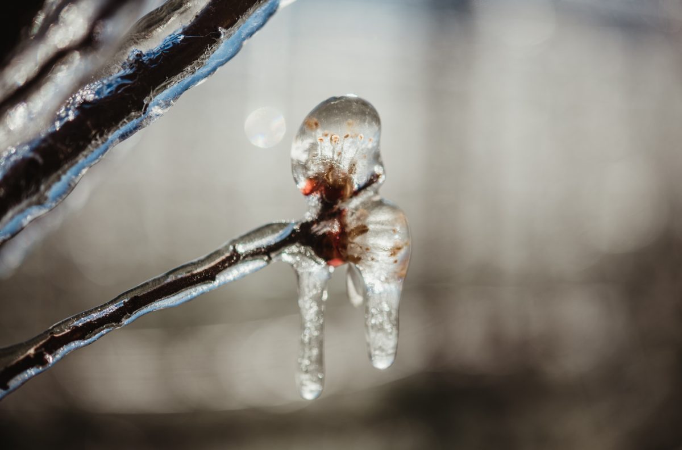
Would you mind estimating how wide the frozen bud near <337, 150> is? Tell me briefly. My estimate is 1.5 centimetres.
